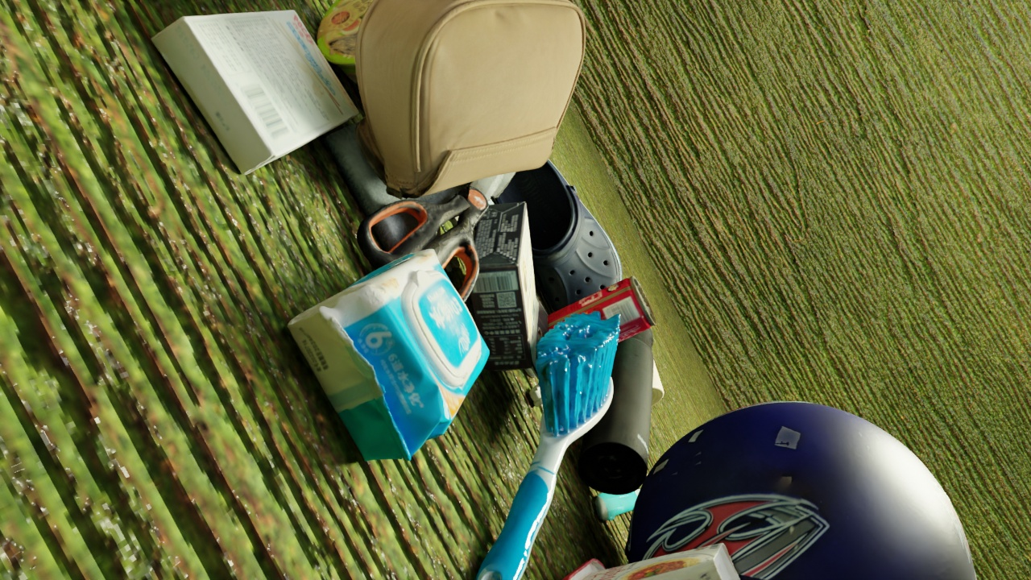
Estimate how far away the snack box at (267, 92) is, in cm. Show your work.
Opposite edges: (181, 16), (274, 160)
Real size across the line of sight ~ 10.8 cm
Size in pixels = sqrt((274 - 181)**2 + (160 - 16)**2) = 171 px
Focal length ~ 740 px
Distance from the camera = focal length * real size / size in pixels = 740 * 10.8 / 171 = 46.7 cm
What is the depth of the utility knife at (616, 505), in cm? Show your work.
Opposite edges: (593, 504), (636, 499)
Real size across the line of sight ~ 4.8 cm
Size in pixels = sqrt((636 - 593)**2 + (504 - 499)**2) = 43 px
Distance from the camera = focal length * real size / size in pixels = 740 * 4.8 / 43 = 82.6 cm
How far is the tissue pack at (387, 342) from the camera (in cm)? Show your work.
Opposite edges: (355, 283), (443, 433)
Real size across the line of sight ~ 10.1 cm
Size in pixels = sqrt((443 - 355)**2 + (433 - 283)**2) = 174 px
Distance from the camera = focal length * real size / size in pixels = 740 * 10.1 / 174 = 43.0 cm
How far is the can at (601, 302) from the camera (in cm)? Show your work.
Opposite edges: (548, 327), (639, 284)
Real size across the line of sight ~ 9.8 cm
Size in pixels = sqrt((639 - 548)**2 + (327 - 284)**2) = 101 px
Distance from the camera = focal length * real size / size in pixels = 740 * 9.8 / 101 = 71.8 cm
